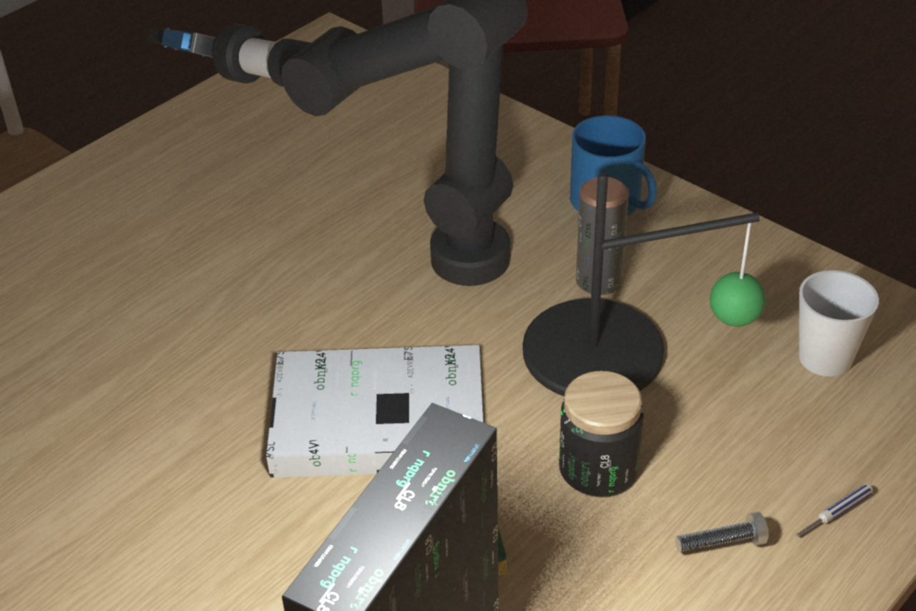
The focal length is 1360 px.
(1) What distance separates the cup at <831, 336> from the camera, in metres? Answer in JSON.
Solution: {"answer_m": 1.39}
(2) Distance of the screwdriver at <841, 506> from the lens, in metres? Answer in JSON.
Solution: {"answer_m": 1.29}
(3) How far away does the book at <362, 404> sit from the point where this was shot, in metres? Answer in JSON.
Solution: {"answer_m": 1.38}
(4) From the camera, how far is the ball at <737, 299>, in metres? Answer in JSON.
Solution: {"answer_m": 1.37}
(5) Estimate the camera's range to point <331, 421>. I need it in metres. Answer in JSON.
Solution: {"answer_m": 1.36}
